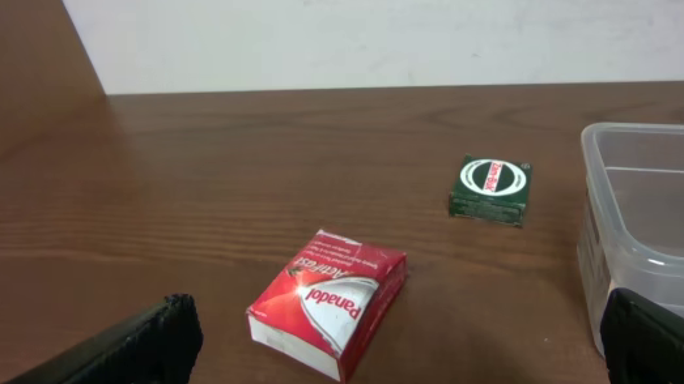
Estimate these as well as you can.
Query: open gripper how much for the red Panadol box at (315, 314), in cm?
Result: My estimate is 7.1 centimetres.
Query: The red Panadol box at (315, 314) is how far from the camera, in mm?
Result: Its depth is about 252 millimetres.
